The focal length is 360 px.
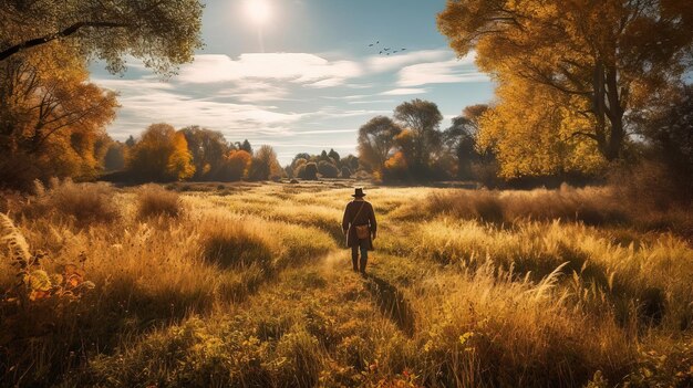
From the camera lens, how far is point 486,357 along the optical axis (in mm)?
3766

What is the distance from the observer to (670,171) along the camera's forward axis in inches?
455

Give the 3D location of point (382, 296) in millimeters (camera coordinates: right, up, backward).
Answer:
(642, -1836, -6492)

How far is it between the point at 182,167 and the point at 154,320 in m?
54.8

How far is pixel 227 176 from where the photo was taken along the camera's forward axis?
78250 millimetres

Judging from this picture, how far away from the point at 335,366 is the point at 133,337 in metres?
2.70

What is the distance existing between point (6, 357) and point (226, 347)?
222cm

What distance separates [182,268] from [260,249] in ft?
11.2

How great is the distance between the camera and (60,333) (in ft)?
13.8

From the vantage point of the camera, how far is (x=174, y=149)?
2074 inches

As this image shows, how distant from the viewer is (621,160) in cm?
1371

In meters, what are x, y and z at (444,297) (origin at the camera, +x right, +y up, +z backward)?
(1.41, -1.50, -5.23)

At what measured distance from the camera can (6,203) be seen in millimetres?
10109

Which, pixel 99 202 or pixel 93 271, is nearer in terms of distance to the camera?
pixel 93 271

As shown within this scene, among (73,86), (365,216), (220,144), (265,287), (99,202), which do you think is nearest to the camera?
(265,287)

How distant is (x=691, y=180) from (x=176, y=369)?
14.7 m

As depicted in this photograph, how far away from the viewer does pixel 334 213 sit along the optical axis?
18.3 m

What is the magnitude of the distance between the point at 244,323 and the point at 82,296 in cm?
222

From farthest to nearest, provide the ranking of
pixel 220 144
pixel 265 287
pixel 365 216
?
1. pixel 220 144
2. pixel 365 216
3. pixel 265 287

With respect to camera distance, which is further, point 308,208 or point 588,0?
point 308,208

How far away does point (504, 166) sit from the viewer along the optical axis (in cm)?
1755

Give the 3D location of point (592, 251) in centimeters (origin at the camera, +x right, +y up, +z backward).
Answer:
(552, -129, -816)

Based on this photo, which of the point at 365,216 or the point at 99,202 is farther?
the point at 99,202
